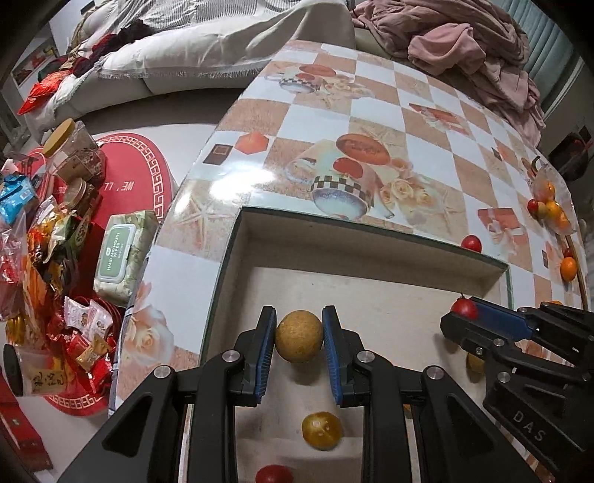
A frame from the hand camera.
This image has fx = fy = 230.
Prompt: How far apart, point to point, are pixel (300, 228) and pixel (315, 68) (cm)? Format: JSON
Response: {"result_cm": 27.8}

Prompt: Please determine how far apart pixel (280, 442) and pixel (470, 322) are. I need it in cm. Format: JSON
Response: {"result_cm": 13.6}

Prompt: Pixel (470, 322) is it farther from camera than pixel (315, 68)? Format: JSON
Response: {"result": false}

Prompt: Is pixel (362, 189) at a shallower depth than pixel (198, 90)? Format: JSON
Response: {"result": true}

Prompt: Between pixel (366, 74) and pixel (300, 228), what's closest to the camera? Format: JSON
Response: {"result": "pixel (300, 228)"}

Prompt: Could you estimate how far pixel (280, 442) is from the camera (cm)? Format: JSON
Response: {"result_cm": 10.7}

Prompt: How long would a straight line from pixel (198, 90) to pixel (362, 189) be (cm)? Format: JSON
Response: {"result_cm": 141.1}

